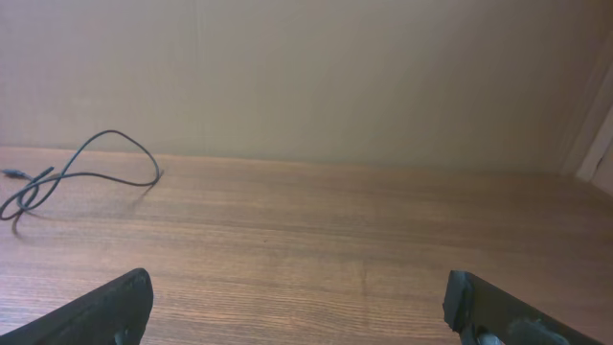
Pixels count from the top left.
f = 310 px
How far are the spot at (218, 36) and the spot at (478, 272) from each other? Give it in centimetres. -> about 54.2 cm
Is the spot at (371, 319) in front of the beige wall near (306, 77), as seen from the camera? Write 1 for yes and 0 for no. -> 1
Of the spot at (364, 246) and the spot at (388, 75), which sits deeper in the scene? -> the spot at (388, 75)
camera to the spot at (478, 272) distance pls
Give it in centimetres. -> about 36.4 cm
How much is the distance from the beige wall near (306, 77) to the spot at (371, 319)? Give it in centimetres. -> about 42.7 cm
